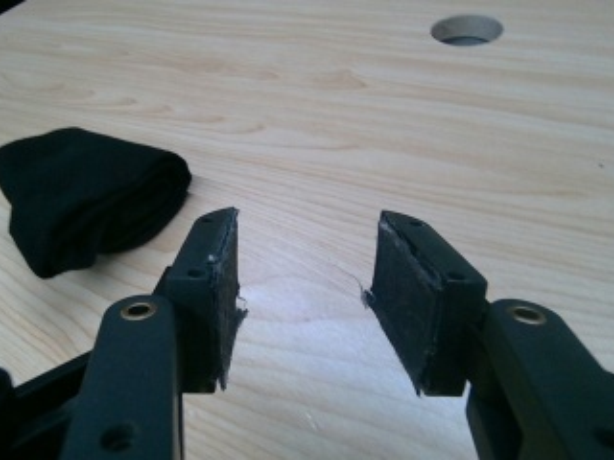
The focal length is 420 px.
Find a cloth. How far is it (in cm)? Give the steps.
Location: (89, 196)
Endpoints: (11, 216), (185, 163)
Size in pixels = √((185 − 11)² + (216 − 163)²) = 182 px
True size ≈ 8.7 cm
Depth = focal length × true size / size in pixels = 420 × 8.7 / 182 = 20.1 cm
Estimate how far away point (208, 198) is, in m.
0.24
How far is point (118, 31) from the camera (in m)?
0.42
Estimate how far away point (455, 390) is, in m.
0.07
